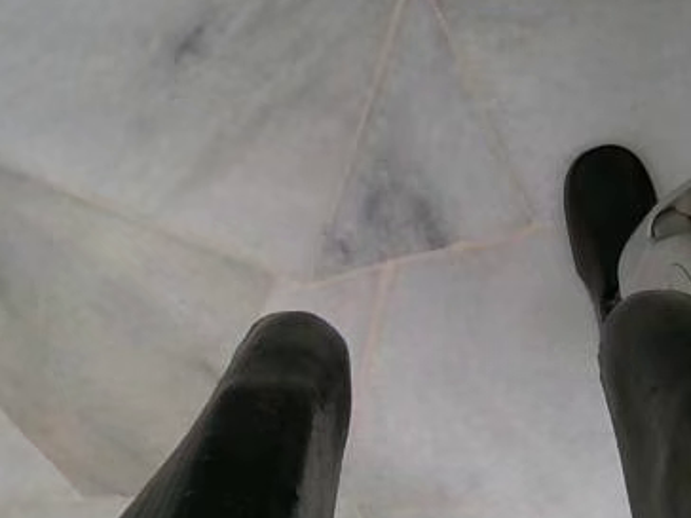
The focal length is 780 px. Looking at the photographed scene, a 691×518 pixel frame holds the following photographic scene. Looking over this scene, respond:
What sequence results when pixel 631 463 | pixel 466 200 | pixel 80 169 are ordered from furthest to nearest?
1. pixel 80 169
2. pixel 466 200
3. pixel 631 463

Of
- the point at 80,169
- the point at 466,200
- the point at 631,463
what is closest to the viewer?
the point at 631,463

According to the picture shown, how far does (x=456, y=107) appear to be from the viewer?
632 mm

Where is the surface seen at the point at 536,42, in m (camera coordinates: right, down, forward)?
(0.152, -0.172, 0.614)

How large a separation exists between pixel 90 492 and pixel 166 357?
160 millimetres

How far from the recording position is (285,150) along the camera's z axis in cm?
66.7

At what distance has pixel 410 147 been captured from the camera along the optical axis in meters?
0.64

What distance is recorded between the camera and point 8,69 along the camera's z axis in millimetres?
716

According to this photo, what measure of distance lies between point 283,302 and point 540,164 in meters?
0.25

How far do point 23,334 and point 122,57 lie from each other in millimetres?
270

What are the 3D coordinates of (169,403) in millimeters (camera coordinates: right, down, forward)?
(-159, 133, 717)

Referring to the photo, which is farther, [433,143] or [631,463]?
[433,143]

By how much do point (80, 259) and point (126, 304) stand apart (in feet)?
0.19

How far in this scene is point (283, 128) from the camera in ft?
2.18

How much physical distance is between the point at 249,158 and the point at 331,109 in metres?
0.08

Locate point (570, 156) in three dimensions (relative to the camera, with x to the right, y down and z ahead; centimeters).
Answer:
(18.2, -8.3, 61.6)

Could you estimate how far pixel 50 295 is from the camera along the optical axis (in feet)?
2.40

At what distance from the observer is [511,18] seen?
616 mm

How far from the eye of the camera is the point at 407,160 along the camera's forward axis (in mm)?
645

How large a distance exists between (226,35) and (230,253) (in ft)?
0.60

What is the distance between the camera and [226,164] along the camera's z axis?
68.0cm

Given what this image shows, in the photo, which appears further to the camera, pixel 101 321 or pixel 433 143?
pixel 101 321

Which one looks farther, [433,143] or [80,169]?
[80,169]
